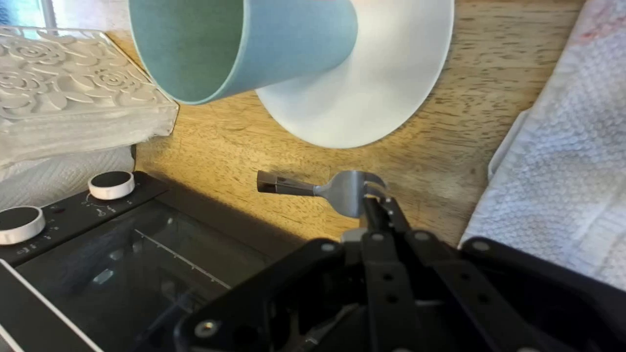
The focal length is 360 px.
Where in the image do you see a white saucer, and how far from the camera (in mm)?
(361,112), 273 mm

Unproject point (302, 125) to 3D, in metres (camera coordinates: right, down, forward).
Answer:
(-0.011, -0.045, 0.302)

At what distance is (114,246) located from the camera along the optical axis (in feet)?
1.065

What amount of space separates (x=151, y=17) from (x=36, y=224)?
9.32 inches

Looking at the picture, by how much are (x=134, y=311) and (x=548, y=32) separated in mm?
329

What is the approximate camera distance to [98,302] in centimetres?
27.1

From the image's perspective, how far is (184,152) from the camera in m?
0.419

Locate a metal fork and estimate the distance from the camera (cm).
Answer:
(343, 191), 18.8 cm

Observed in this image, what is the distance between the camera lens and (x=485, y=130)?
237 millimetres

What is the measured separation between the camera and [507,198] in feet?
0.774

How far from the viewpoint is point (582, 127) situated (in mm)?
204

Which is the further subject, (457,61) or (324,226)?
(324,226)

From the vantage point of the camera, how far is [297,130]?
30.5 centimetres

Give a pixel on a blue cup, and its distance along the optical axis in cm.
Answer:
[298,39], 19.4 cm

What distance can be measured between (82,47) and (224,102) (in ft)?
0.589

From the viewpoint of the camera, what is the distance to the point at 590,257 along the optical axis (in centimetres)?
21.8

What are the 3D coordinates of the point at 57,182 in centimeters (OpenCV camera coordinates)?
(-28.5, 0.4, 39.6)

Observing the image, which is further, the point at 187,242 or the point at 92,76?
the point at 92,76

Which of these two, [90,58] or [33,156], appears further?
[90,58]

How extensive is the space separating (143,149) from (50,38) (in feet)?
0.494
